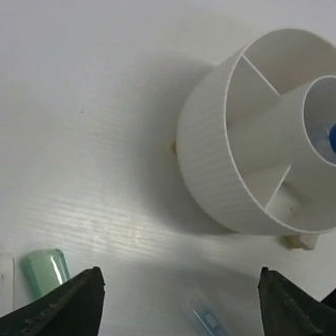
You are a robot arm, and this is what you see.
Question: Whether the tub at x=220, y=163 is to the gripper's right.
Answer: yes

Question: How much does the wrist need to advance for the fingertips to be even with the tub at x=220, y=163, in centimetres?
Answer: 12.6

